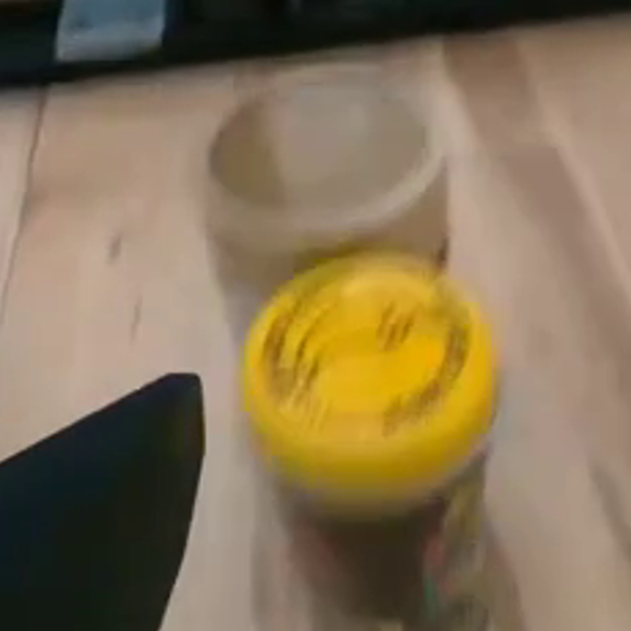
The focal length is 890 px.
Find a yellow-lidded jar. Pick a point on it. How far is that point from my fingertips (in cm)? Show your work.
Where the fingertips would meet: at (470, 412), depth: about 11.0 cm
Yellow-lidded jar: at (366, 360), depth: about 16.0 cm
Forward = object depth - fingertip depth = 16.0 - 11.0 = 5.0 cm
Right of the fingertips: about -1.4 cm
Down from the fingertips: about 0.0 cm
Distance = sqrt(forward^2 + right^2 + down^2) = sqrt(5.0^2 + (-1.4)^2 + 0.0^2) = 5.2 cm
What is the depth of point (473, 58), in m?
0.42
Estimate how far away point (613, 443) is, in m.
0.27
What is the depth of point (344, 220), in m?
0.18
